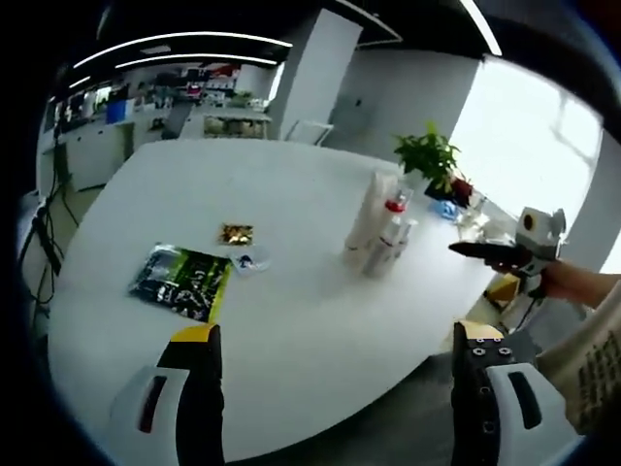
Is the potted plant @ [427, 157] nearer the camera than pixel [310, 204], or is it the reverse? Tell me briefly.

Of the potted plant @ [427, 157] and pixel [310, 204], nearest the camera position is pixel [310, 204].

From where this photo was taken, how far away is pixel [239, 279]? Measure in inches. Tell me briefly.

The depth of pixel [239, 279] is 11.1 inches.

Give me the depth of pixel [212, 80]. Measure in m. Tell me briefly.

The camera sees pixel [212, 80] at a depth of 3.151 metres.

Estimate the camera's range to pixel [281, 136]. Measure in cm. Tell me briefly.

The distance from the camera to pixel [281, 136] is 250.6 centimetres.

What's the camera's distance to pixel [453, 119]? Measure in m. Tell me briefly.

In this image, the depth of pixel [453, 119] is roughly 1.803 metres.

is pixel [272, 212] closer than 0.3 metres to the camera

No.

